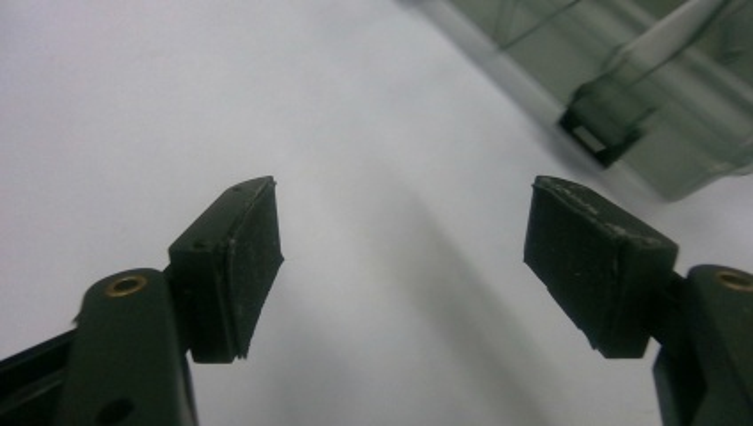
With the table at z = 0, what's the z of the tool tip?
The tips are 0.039 m up.
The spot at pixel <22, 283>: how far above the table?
Its height is 0.000 m.
